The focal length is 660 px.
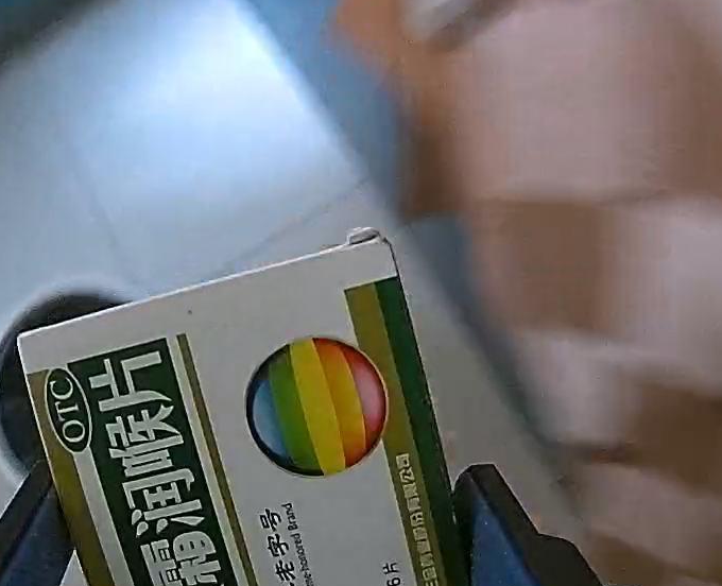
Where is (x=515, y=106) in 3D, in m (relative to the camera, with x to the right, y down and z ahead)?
(0.048, -0.056, 0.190)

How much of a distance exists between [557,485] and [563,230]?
65.3 cm

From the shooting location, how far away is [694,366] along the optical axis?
16.9 centimetres

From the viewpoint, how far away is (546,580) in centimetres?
8.2

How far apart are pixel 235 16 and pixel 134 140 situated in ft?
0.823

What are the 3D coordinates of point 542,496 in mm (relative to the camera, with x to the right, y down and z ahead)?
(232, 251, 773)

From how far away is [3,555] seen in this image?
7.8cm

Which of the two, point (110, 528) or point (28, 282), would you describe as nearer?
point (110, 528)

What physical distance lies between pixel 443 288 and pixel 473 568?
28.29 inches

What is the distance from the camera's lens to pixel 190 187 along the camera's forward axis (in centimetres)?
90.1

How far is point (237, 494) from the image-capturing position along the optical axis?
4.08 inches

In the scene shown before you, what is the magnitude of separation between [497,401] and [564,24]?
68.9 cm

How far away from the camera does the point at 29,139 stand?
94.8 centimetres

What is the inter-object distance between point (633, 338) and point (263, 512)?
0.136 metres

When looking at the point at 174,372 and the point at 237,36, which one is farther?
the point at 237,36

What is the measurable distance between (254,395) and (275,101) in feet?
2.824

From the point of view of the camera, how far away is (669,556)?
0.230 meters

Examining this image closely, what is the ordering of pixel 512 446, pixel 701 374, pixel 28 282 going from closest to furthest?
pixel 701 374
pixel 512 446
pixel 28 282

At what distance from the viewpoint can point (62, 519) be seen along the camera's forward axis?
0.327ft

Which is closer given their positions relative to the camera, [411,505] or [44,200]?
[411,505]

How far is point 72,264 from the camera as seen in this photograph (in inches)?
35.31

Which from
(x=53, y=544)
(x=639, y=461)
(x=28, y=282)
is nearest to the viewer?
(x=53, y=544)

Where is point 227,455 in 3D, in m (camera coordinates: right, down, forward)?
(-0.021, 0.027, 0.104)
